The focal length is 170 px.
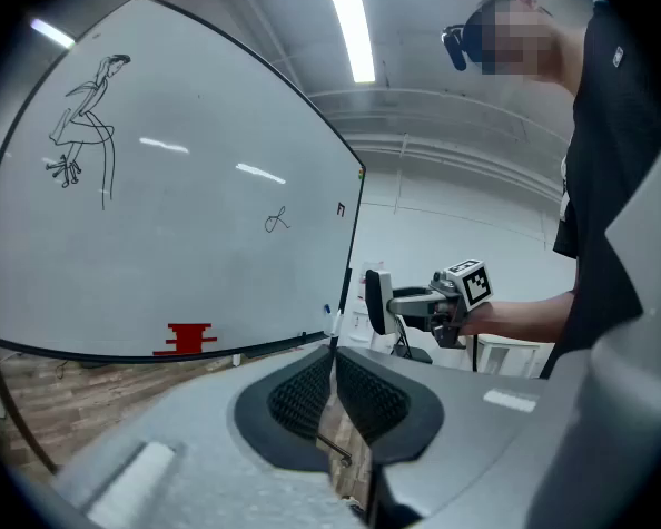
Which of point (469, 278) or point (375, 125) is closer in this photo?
point (469, 278)

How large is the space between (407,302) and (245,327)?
1.475 ft

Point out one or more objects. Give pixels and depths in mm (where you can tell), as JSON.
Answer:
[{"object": "sketch", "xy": [84, 129]}, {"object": "scribble", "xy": [277, 218], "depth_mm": 511}]

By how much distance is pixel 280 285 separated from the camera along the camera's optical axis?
1.804 ft

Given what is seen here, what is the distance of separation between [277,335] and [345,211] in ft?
2.048

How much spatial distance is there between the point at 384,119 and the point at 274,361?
278.4 centimetres

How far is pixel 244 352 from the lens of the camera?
451mm

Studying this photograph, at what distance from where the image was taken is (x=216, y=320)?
38.9 centimetres

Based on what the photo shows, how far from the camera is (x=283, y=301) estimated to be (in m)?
0.564

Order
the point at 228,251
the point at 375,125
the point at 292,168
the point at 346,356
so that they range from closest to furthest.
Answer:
the point at 346,356 < the point at 228,251 < the point at 292,168 < the point at 375,125

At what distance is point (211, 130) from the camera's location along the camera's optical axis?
1.029ft

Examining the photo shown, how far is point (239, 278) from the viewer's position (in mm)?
435

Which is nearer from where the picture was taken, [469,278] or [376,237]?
[469,278]

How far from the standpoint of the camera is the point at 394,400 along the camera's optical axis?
60mm

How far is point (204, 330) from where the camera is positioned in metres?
0.364

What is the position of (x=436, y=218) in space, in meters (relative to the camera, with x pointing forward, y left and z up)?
(2.034, -1.453, 0.632)

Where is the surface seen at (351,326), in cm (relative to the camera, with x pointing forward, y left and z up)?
(187.6, -23.9, -72.9)

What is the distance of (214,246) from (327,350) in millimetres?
412
